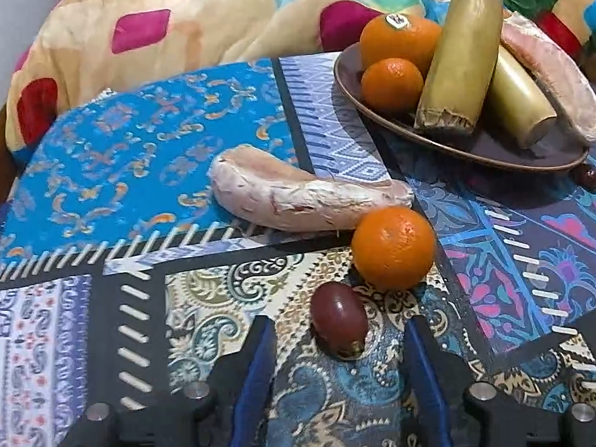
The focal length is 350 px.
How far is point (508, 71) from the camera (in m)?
0.189
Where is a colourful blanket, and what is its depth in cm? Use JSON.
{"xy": [141, 21], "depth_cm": 37.9}
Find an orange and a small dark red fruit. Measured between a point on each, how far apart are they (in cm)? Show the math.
Orange: at (392, 246), depth ~ 12.4 cm
Small dark red fruit: at (335, 307), depth ~ 12.0 cm
Gap in the image plane ~ 2.9 cm
Depth gap = 12.4 - 12.0 = 0.4 cm
Straight-line distance = sqrt(gap in the image plane**2 + depth gap**2) = sqrt(2.9**2 + 0.4**2) = 2.9 cm
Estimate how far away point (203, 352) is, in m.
0.120
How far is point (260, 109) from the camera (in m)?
0.220
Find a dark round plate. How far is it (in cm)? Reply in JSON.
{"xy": [489, 146], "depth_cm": 20.2}
